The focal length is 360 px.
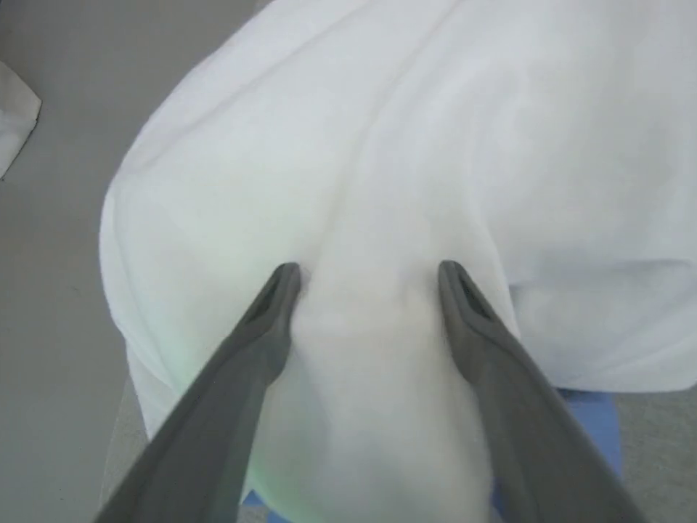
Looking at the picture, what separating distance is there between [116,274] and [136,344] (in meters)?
0.025

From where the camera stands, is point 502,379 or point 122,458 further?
point 122,458

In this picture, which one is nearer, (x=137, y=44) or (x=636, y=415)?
(x=636, y=415)

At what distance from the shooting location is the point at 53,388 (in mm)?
701

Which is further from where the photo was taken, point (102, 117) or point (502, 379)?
point (102, 117)

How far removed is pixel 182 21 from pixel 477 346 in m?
0.952

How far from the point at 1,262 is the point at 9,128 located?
0.310 meters

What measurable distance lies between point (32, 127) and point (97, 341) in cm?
58.1

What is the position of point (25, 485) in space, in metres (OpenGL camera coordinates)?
(-0.639, -0.445, -0.688)

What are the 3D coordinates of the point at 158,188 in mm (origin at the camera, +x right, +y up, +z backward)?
(-65, 25, -121)

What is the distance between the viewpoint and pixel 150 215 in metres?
0.120

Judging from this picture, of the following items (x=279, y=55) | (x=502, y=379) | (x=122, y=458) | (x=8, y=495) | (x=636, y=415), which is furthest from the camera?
(x=8, y=495)

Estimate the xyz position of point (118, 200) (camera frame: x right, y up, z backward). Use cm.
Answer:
(-8.0, 2.1, -12.2)

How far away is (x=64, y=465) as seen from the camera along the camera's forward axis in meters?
0.665

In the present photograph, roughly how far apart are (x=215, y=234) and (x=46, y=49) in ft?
4.002

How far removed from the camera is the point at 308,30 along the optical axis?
13.6 centimetres

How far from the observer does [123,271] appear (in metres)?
0.121

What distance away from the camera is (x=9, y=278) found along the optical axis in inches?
31.18

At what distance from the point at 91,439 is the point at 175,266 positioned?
2.465 ft

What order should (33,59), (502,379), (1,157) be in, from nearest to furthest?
(502,379), (1,157), (33,59)

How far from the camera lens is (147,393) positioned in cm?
12.8

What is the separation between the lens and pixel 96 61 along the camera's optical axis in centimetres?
82.1

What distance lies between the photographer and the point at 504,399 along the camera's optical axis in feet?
0.217
